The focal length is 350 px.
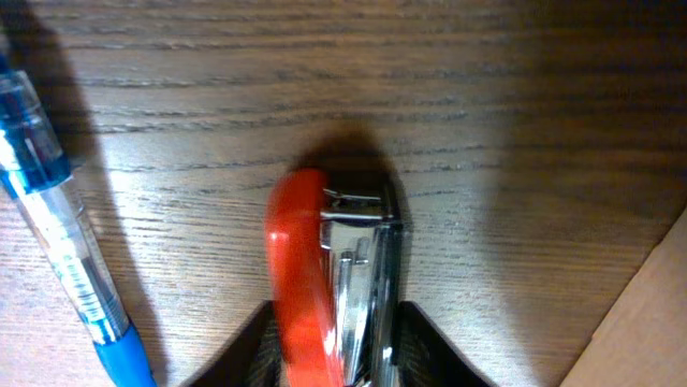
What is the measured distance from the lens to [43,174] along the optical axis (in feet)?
0.243

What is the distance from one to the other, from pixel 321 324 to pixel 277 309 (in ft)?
0.036

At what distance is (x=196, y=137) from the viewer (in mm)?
79

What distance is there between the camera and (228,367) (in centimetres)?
6.0

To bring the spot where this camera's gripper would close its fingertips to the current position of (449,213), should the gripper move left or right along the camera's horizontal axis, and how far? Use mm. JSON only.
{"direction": "right", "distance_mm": 28}

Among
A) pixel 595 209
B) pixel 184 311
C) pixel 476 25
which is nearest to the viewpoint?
pixel 476 25

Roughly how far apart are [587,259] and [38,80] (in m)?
0.142

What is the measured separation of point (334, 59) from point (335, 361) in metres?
0.069

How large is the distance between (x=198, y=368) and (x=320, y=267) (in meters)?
0.095

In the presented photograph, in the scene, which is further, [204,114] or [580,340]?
[580,340]

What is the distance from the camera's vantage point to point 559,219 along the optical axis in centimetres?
9.0

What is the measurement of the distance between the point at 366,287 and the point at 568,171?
55 mm

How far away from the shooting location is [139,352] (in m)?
0.115

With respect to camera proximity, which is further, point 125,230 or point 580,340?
point 580,340

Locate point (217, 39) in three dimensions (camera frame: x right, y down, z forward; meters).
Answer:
(-0.025, -0.030, 0.067)

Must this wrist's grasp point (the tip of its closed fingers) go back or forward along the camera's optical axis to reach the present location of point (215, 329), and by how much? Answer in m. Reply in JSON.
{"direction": "forward", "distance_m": 0.025}

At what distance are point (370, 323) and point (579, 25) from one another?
7.4 cm

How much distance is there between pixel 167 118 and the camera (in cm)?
7.7

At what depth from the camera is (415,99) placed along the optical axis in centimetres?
7.3

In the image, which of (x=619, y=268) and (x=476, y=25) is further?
(x=619, y=268)

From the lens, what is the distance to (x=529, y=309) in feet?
0.364

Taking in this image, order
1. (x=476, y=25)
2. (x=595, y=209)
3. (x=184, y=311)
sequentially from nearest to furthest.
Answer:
(x=476, y=25) → (x=595, y=209) → (x=184, y=311)

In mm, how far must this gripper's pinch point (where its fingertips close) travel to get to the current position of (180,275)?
50

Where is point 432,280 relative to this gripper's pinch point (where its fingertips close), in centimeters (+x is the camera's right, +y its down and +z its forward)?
(2.7, -0.8, 0.8)

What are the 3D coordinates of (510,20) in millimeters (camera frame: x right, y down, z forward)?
(31, -32, 65)

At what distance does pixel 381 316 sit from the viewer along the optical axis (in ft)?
0.268

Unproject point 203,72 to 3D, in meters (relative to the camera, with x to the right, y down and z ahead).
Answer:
(-0.029, -0.025, 0.071)
